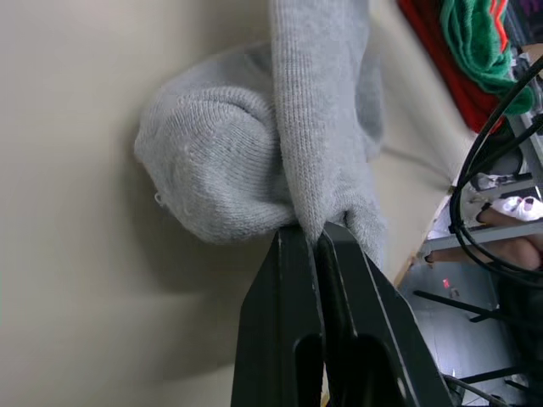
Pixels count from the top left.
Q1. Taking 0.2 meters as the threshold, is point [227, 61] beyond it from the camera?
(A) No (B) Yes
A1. A

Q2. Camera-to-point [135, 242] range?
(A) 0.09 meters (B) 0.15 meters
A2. A

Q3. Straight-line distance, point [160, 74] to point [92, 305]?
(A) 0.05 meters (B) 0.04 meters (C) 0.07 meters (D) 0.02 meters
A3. C

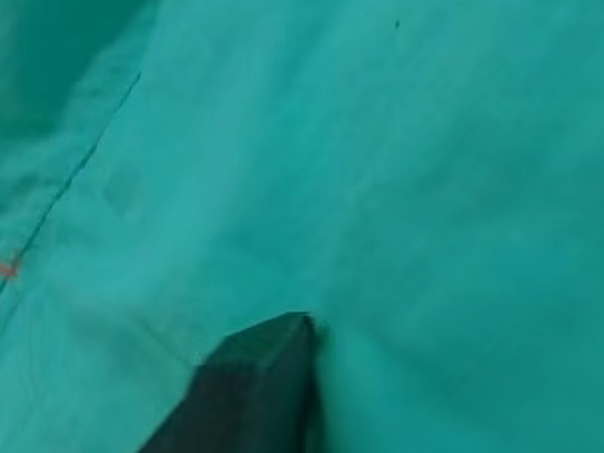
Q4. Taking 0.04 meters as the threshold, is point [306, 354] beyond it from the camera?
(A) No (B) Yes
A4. B

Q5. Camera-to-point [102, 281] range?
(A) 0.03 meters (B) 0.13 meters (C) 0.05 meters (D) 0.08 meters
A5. B

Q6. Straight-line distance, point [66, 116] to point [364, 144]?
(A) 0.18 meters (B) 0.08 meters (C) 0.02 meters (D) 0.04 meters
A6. B

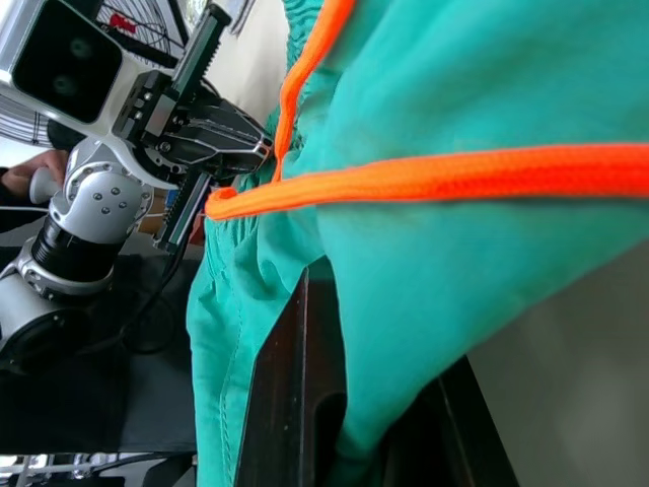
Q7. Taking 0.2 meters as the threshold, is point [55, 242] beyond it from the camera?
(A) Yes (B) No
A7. A

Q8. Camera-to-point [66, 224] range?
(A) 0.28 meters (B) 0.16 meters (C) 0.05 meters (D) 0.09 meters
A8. A

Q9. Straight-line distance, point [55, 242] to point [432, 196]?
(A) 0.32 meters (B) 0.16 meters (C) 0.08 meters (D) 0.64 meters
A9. A

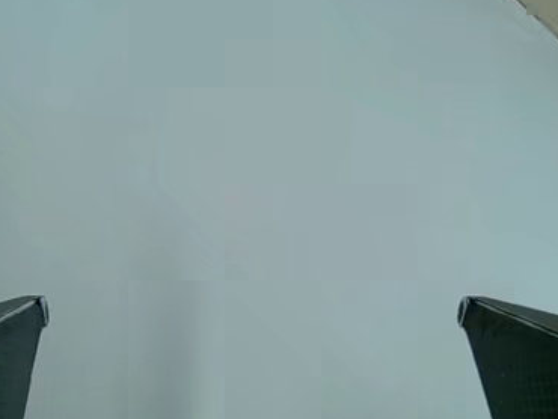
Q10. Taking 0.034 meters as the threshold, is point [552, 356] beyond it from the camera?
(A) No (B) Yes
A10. B

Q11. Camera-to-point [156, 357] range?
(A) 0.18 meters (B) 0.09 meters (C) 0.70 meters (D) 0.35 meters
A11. A

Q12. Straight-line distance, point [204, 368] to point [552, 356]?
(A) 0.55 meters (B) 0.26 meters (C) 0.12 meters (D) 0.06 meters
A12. C

